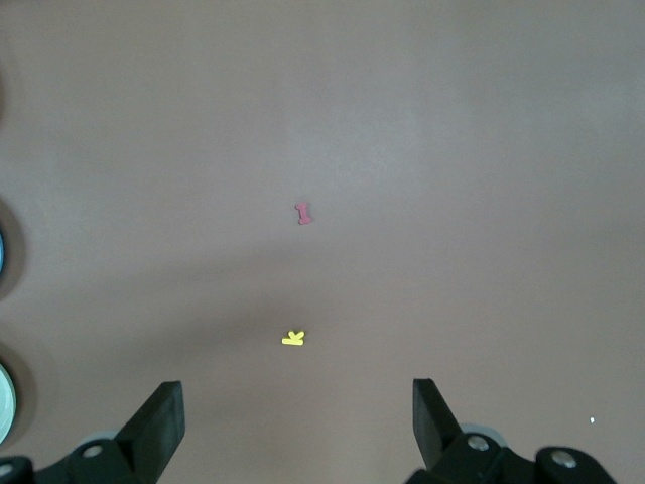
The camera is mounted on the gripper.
What's the camera depth reading for the yellow letter at <294, 339>? Roughly is fine. Spell it out.

six hundred nineteen millimetres

Distance from camera to the dark red letter at <303, 214>: does it exceed 800 millimetres? Return a boolean.

false

How far off is the spot at <138, 280> from whoever took this picture? Roughly is fine. Spell it out.

five hundred ninety-eight millimetres

How far off is the spot at <538, 420> from whoever took this picture? Roughly is fine. Spell it out.

six hundred sixty-three millimetres

